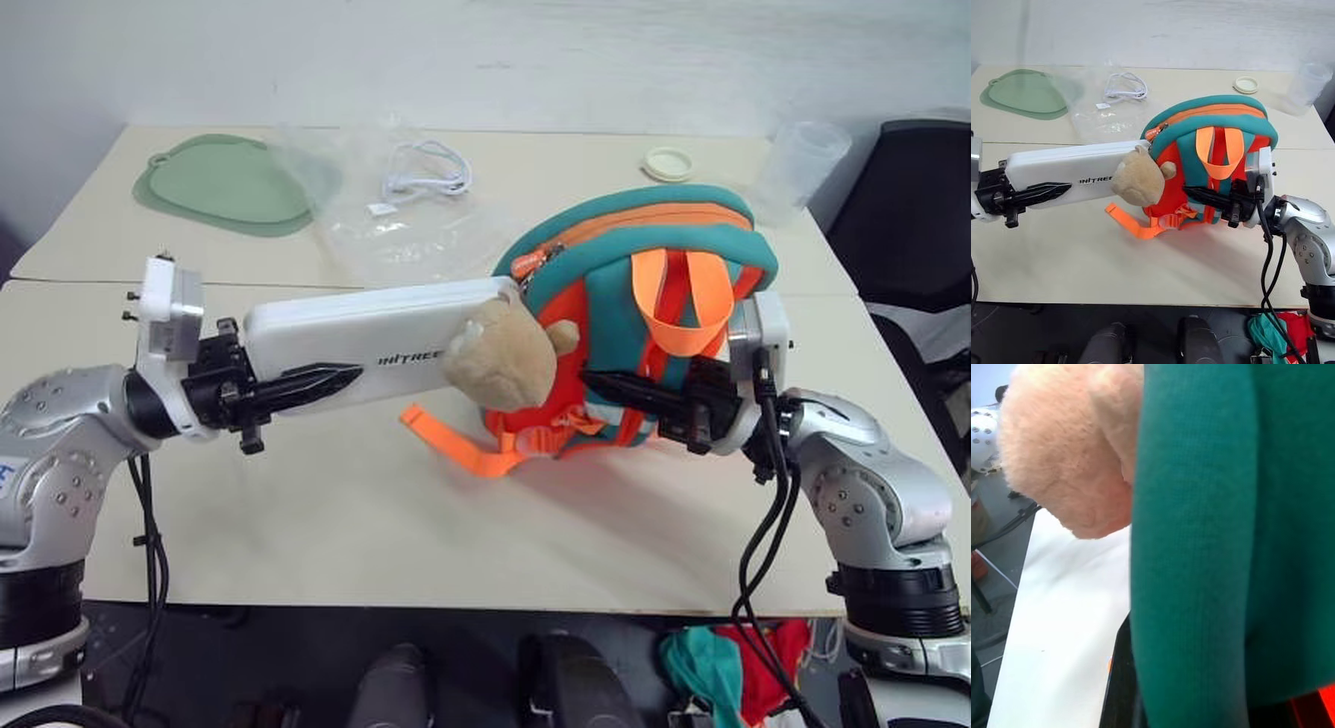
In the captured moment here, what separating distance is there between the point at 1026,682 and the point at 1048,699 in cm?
3.3

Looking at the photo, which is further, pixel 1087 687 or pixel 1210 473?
pixel 1087 687

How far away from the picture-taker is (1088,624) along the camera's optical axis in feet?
1.04

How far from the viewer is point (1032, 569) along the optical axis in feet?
1.41

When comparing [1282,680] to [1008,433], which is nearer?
[1282,680]

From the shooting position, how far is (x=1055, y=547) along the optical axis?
1.541ft

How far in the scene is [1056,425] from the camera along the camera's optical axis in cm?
10.6

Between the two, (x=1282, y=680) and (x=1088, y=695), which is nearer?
(x=1282, y=680)

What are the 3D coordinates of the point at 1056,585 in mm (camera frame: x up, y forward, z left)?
(-49, 386, 119)

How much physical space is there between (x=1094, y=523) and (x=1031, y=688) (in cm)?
20.5

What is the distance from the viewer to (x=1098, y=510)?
0.419 feet

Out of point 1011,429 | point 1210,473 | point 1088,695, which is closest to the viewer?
point 1210,473

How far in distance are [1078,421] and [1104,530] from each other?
0.05 m

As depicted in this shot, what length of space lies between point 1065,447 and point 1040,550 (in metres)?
0.39

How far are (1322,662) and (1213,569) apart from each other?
3.2 centimetres

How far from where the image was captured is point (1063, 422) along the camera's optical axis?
0.347 feet

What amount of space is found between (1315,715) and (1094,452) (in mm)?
101

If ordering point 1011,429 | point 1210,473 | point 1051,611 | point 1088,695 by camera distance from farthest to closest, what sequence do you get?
point 1051,611
point 1088,695
point 1011,429
point 1210,473

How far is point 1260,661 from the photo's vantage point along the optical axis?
0.198 ft

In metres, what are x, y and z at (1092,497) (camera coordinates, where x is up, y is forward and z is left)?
(0.019, 0.123, 0.024)

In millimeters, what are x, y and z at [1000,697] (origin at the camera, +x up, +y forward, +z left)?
(-129, 265, 130)

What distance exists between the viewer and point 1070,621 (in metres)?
0.33

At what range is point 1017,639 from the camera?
322 millimetres
